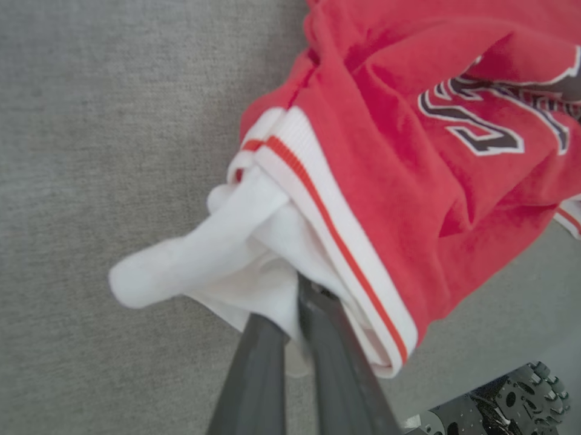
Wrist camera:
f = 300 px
How far are point (x=30, y=206) and point (x=205, y=93) from each other, in cm? Roughly is fine. Digits only. 8
Which one is closer to the lens, point (x=143, y=224) or point (x=556, y=263), in this image? point (x=143, y=224)
So how far away from us is point (x=30, y=206) in this picture, in cm? Roughly is fine. Digits only. 10
Camera distance of point (x=205, y=93), in cm? Roughly is fine. Digits only. 12
how far apart point (x=108, y=420) and point (x=42, y=283)
(in cm) Roughly is fine. Digits only. 6
Tell me the distance from the camera to point (x=42, y=283). (in cm) Roughly is fine. Digits only. 11
Measure how far point (x=143, y=224) and point (x=556, y=263) are from each other. (in cm) Roughly is fine. Digits only. 23
